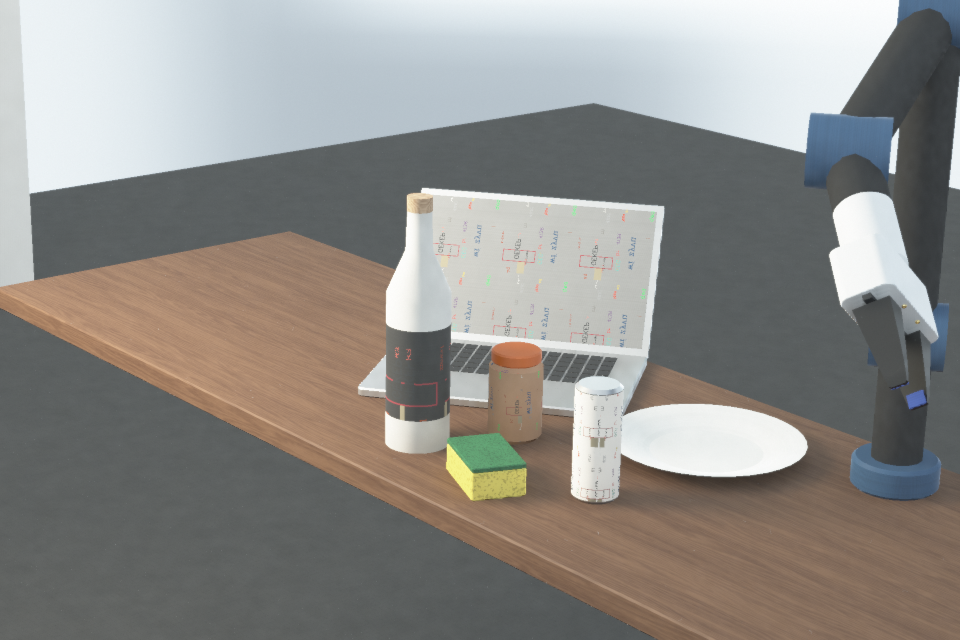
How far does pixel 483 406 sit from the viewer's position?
7.902 ft

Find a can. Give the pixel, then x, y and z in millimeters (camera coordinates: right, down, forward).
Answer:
[597, 440], at (128, 131, 2104)

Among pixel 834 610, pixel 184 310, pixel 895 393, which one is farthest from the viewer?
pixel 184 310

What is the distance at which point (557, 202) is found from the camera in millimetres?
2640

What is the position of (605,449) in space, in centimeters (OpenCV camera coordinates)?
(13.7, 14.1, 210.8)

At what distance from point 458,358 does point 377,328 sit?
19.8cm

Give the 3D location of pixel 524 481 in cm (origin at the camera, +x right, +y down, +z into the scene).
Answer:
(4.9, 17.9, 214.3)

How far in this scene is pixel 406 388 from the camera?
2.241 m

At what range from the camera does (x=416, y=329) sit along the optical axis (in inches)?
87.26

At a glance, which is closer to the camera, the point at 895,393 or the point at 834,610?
the point at 834,610

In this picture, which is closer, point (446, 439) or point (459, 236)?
point (446, 439)

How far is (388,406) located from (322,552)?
6.143 feet

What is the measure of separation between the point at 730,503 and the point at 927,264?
0.338 metres

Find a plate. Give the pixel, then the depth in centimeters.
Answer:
(710, 440), 231.2 centimeters

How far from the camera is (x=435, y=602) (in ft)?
12.696

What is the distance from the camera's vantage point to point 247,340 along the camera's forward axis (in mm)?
2647

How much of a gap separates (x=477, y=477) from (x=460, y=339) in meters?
0.530

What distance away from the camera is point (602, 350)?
8.502 ft

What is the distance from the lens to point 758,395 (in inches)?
199.47
